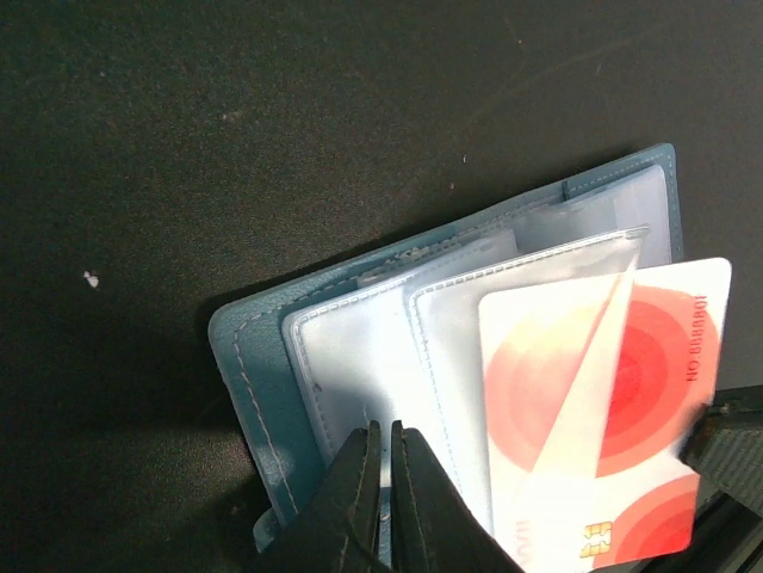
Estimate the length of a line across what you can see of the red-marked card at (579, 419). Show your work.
Actual span ≈ 4.9 cm
Edge pixels: (488, 426), (695, 412)
Span in the image = sqrt((695 - 488)^2 + (426 - 412)^2) = 207 px
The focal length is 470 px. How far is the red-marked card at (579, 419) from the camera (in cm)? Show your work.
Distance = focal length * actual span / span in the image = 470 * 4.9 / 207 = 11.1 cm
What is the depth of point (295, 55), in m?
0.09
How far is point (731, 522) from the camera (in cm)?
25.2
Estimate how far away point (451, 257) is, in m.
0.10
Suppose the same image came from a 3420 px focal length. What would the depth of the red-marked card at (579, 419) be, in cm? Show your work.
Distance = focal length * actual span / span in the image = 3420 * 4.9 / 207 = 81.0 cm
